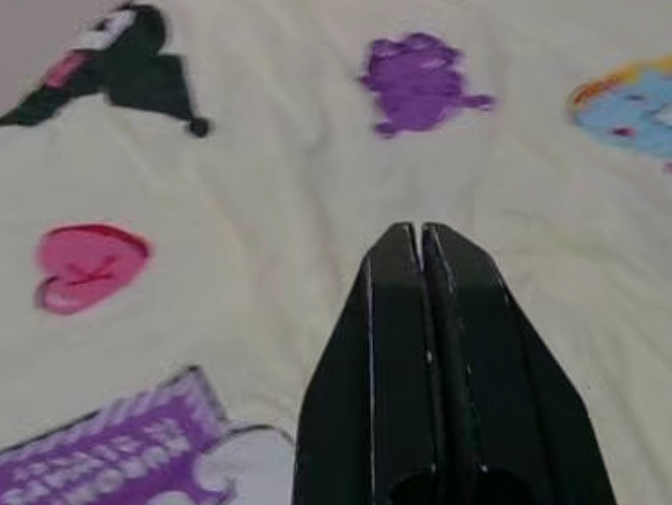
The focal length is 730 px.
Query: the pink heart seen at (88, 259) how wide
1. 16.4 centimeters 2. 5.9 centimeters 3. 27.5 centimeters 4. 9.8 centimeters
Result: 2
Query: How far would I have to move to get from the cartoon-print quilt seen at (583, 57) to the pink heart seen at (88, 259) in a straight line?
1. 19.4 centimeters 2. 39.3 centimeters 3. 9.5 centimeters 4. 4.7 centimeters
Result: 2
